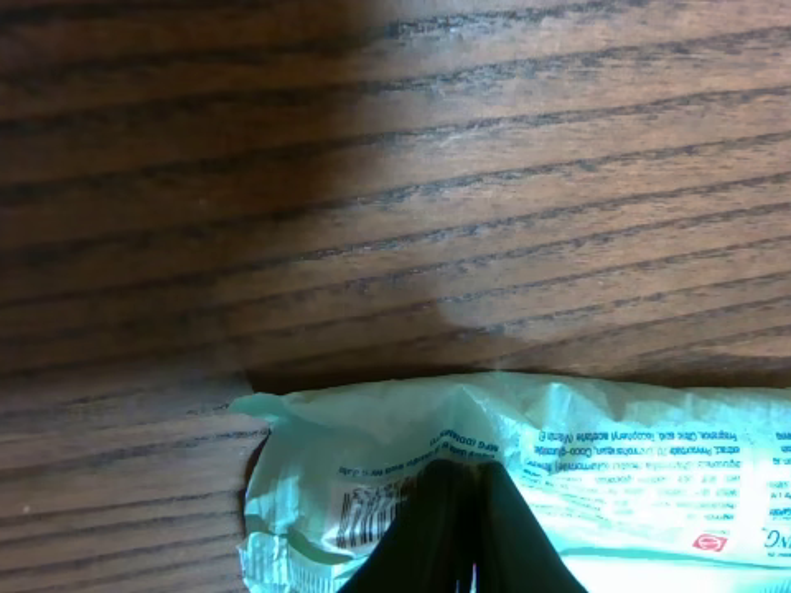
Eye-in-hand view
Prompt: How far to the left or right of where the gripper is pointing is the teal packet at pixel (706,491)?
[A] 0.045 metres to the right
[B] 0.045 metres to the left
Response: A

